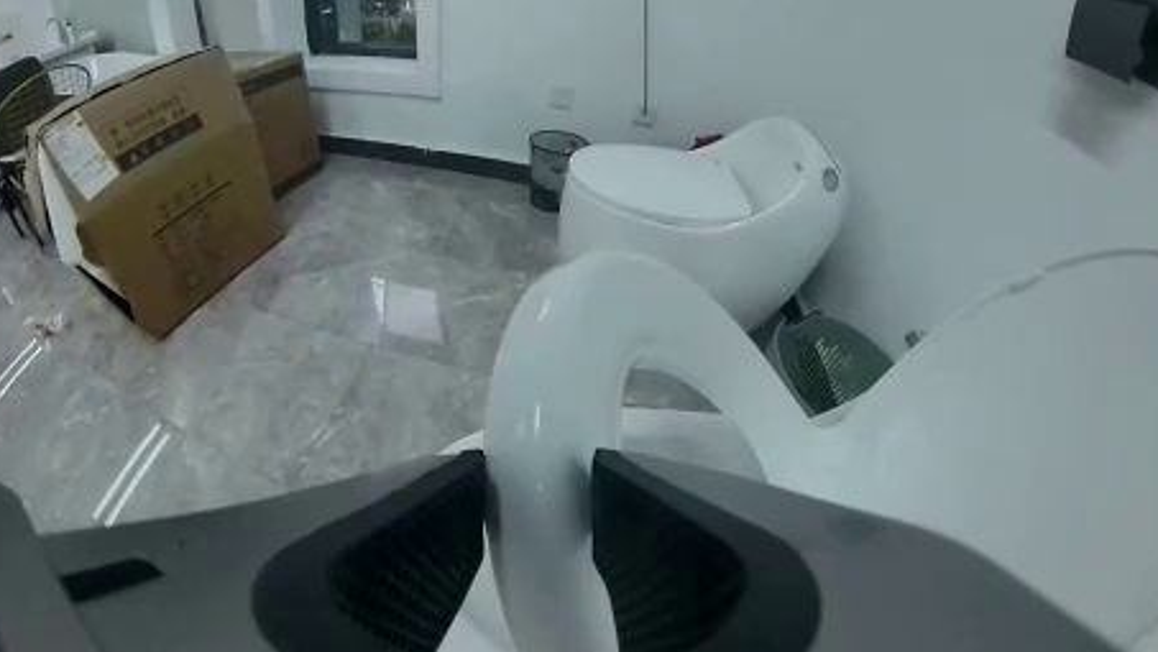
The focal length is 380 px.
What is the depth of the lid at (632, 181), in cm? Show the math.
Actual span ≈ 42.6 cm
Endpoints: (568, 174), (746, 196)
Span in pixels = sqrt((746 - 568)^2 + (196 - 174)^2) = 179 px
Distance = focal length * actual span / span in pixels = 380 * 42.6 / 179 = 90.4 cm
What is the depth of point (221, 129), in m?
0.874
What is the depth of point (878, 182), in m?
0.823
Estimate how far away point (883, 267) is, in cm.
78.0
